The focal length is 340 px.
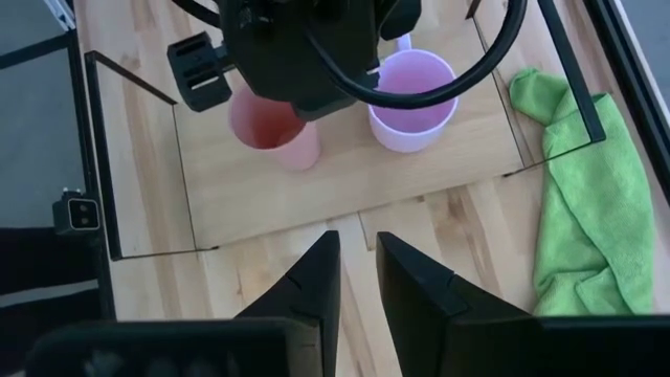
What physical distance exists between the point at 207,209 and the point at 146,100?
220 millimetres

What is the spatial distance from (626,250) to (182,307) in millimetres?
549

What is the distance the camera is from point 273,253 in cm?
45.0

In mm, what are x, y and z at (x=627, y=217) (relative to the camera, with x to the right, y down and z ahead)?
(340, 34, 389)

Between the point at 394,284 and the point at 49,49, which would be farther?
the point at 49,49

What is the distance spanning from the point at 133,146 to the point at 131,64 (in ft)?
0.433

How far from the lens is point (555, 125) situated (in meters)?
0.409

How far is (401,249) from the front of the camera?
0.091 meters

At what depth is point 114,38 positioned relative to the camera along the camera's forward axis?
53.3cm

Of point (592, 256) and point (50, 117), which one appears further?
point (50, 117)

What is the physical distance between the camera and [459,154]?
1.300ft

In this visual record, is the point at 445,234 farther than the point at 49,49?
No

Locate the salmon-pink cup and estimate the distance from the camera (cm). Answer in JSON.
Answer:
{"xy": [274, 128], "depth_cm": 36.4}

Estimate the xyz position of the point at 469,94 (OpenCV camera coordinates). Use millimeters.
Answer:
(163, -111, 406)

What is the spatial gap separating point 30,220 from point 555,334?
76.00 inches

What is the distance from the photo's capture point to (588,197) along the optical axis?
404 millimetres

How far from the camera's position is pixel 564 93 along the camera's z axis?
404 millimetres

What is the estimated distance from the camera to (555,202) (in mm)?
408
